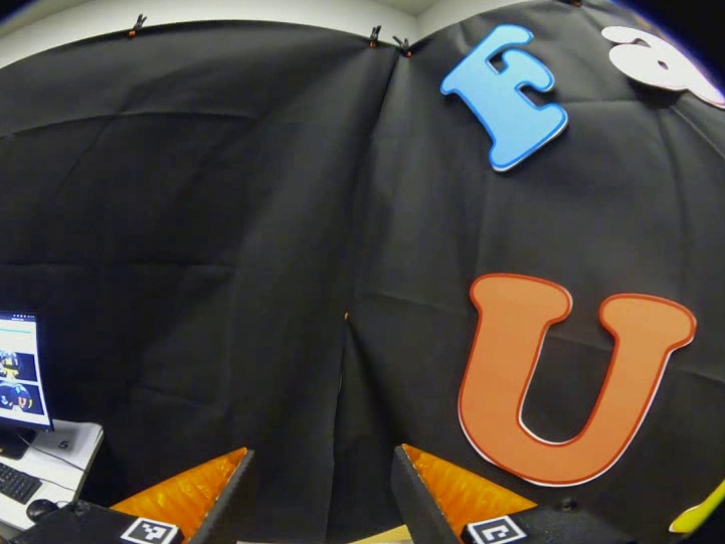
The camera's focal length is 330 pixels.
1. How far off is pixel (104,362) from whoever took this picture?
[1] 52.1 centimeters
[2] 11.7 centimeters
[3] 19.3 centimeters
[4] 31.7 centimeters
[1] 52.1 centimeters
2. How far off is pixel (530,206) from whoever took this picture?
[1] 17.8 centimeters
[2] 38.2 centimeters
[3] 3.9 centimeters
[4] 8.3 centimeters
[2] 38.2 centimeters
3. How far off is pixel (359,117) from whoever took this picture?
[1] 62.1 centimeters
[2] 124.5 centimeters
[1] 62.1 centimeters
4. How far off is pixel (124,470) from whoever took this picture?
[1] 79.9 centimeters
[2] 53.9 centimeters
[2] 53.9 centimeters
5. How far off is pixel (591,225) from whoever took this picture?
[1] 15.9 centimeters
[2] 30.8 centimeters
[2] 30.8 centimeters
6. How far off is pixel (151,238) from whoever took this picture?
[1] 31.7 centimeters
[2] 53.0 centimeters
[2] 53.0 centimeters
